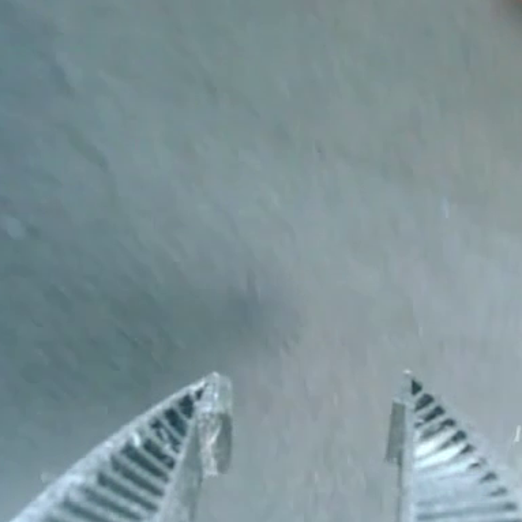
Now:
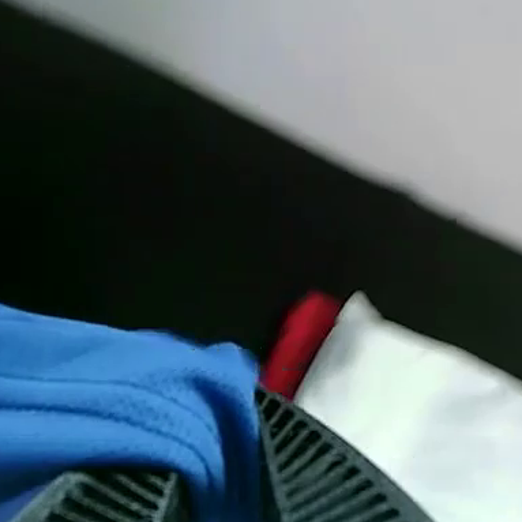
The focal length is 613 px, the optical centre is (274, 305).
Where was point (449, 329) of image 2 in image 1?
out of view
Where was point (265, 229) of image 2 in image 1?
out of view
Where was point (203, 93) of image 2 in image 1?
out of view
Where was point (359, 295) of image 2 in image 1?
out of view
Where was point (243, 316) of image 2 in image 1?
out of view
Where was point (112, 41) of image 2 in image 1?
out of view
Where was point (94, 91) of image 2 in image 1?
out of view
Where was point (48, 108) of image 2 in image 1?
out of view
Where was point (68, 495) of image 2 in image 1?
on the gripper
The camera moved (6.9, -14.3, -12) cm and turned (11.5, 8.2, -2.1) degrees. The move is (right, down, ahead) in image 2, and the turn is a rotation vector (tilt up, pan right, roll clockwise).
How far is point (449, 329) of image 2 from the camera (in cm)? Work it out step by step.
Match in image 1: out of view, so can't triangulate
Depth by eye ≈ 42.4 cm
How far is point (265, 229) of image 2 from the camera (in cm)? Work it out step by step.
Match in image 1: out of view, so can't triangulate
Depth by eye ≈ 41.4 cm
